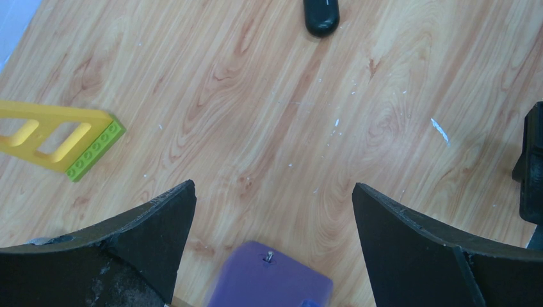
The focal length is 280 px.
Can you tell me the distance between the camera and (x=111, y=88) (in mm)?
377

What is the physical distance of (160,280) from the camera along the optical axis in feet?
0.341

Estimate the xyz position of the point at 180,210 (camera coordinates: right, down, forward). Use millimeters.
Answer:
(-43, 25, 125)

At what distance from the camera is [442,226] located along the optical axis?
0.091 metres

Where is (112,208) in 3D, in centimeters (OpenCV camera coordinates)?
(-20.8, 6.7, 34.9)

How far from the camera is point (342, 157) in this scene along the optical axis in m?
0.303

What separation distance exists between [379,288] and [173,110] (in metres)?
0.317

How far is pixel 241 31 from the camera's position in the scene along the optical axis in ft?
1.150

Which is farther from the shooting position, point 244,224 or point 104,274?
point 244,224

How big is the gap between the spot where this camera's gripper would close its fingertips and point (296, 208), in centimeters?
16.1

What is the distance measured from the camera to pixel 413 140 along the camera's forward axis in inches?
11.43

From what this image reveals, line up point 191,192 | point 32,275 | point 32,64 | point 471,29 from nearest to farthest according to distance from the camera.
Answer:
point 32,275 < point 191,192 < point 471,29 < point 32,64

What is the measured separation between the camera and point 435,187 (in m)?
0.280

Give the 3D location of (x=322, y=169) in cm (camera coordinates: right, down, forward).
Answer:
(5.0, 1.4, 30.5)

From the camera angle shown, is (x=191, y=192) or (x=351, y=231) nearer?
(x=191, y=192)

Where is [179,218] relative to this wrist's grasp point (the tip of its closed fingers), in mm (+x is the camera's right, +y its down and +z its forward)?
(-42, 11, -26)

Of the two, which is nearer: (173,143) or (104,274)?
(104,274)

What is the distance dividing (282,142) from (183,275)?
0.191 m

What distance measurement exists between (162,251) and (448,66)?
12.80 inches

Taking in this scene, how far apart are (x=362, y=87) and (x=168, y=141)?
24.2cm

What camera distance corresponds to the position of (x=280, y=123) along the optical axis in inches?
12.68

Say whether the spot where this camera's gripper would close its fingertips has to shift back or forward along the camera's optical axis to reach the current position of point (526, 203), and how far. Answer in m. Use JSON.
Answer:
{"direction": "forward", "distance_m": 0.027}

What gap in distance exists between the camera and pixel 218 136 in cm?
33.5

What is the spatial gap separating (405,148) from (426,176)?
35 mm

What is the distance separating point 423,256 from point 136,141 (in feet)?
1.180

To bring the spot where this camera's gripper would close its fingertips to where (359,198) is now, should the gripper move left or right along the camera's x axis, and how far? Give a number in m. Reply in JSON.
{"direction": "right", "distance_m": 0.043}

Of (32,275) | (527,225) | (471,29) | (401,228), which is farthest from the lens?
(471,29)
